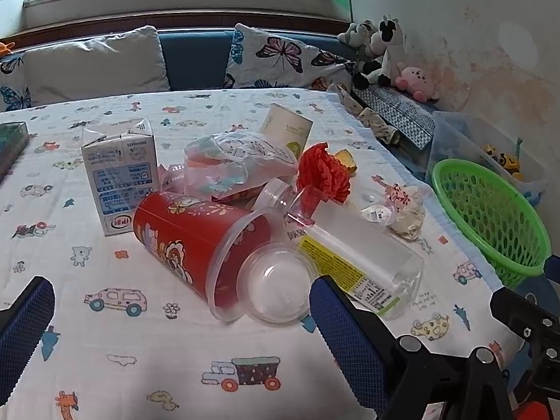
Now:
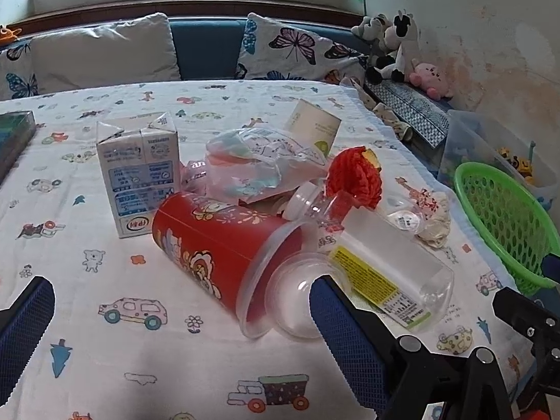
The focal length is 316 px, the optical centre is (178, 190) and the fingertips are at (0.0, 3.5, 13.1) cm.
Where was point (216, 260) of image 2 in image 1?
[187, 248]
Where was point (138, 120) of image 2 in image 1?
[119, 126]
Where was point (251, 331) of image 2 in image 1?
[224, 316]
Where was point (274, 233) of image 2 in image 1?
[237, 222]
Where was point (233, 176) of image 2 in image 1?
[207, 175]
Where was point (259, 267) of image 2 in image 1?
[222, 252]
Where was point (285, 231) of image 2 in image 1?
[246, 220]
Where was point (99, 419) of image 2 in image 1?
[83, 397]
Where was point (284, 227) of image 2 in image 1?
[246, 216]
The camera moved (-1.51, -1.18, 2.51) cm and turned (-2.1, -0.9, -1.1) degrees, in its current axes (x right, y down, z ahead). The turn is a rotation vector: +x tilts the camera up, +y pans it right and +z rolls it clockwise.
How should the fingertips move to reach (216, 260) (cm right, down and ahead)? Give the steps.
Same point in image 1: (187, 248)
Lens distortion: small
Corrected for the turn = (187, 248) rotated by (2.1, 0.9, 1.1) degrees = (191, 236)
Shift in x = 191 - 216 = -25 px
Pixels from centre = 191 - 178 = 13 px
Depth = (focal length × move right - pixels from centre × move ahead) / shift = (316 × (-1.51) - 13 × 2.51) / (-25) = (-477.16 - 32.63) / (-25) = -509.79 / (-25) = 20.4 cm
Right of the camera = (x - centre x) × depth / focal length = (216 - 178) × 20.4 / 316 = 2.5 cm
Down from the camera = (y - centre y) × depth / focal length = (260 - 190) × 20.4 / 316 = 4.5 cm
Offset = (right, down, depth) - fingertips = (2.5, 4.5, 20.4) - (0.0, 3.5, 13.1) = (2.5, 1.0, 7.3) cm
Between the fingers? no
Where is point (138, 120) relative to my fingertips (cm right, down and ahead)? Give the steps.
Same point in image 1: (119, 126)
Lens distortion: small
Corrected for the turn = (119, 126) rotated by (2.1, 0.9, 1.1) degrees = (125, 113)
Shift in x = 125 - 138 = -13 px
Pixels from centre = 125 - 178 = -53 px
Depth = (focal length × move right - pixels from centre × move ahead) / shift = (316 × (-1.51) - (-53) × 2.51) / (-13) = (-477.16 - (-133.03)) / (-13) = -344.13 / (-13) = 26.5 cm
Right of the camera ≈ -3.5 cm
Down from the camera ≈ -6.0 cm
Offset = (right, down, depth) - fingertips = (-3.5, -6.0, 26.5) - (0.0, 3.5, 13.1) = (-3.5, -9.5, 13.4) cm
Between the fingers? no
